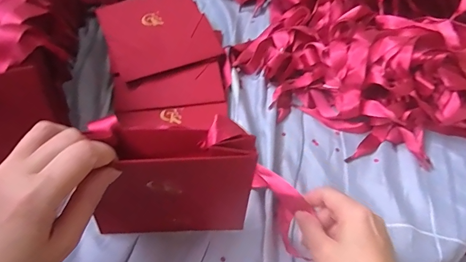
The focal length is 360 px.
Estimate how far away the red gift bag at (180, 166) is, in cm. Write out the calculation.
Endpoints: (88, 137), (253, 137)
Actual size ≈ 13.8 cm
Size in pixels = 253 - 88 = 165 px
Distance = focal length × actual size / size in pixels = 360 × 13.8 / 165 = 30.1 cm
